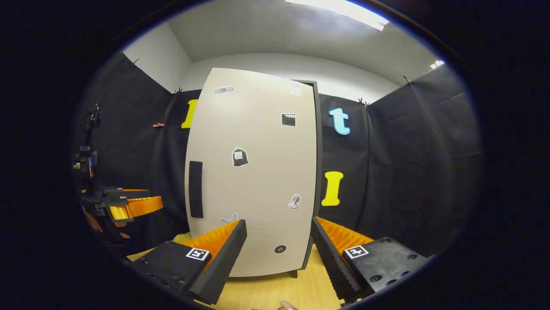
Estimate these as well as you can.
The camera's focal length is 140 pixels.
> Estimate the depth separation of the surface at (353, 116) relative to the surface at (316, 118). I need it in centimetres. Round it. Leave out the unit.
67
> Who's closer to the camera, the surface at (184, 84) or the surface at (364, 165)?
surface at (364, 165)
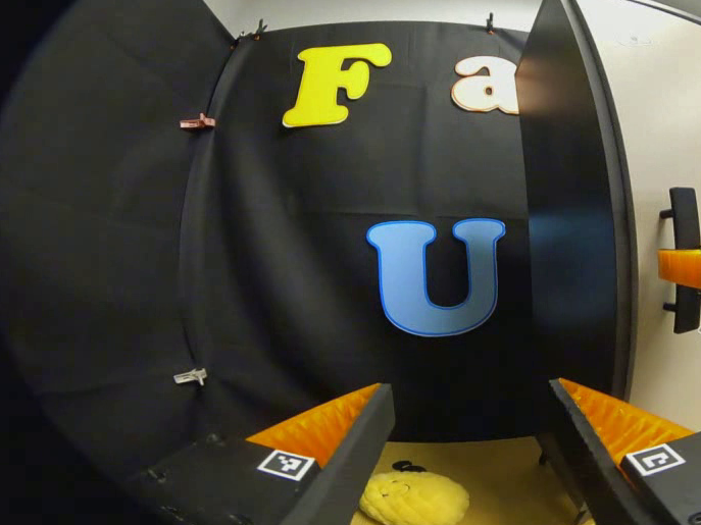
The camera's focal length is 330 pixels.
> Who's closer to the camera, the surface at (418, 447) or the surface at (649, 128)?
surface at (649, 128)
